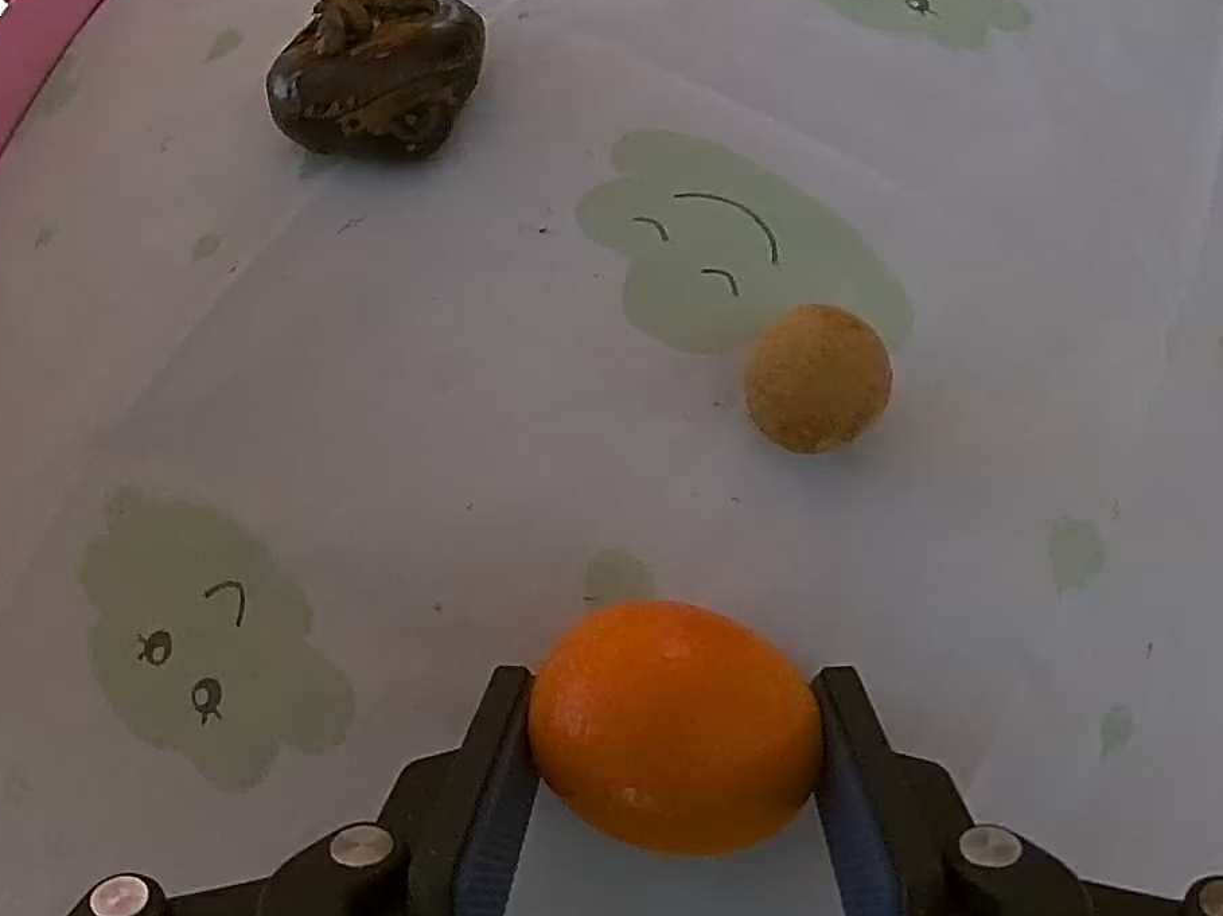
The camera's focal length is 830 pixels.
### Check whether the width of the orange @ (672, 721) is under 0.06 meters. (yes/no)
yes

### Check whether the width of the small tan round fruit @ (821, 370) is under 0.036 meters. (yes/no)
yes

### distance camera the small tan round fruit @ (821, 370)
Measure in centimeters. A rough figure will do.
12 centimeters

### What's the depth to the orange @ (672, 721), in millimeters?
99 millimeters

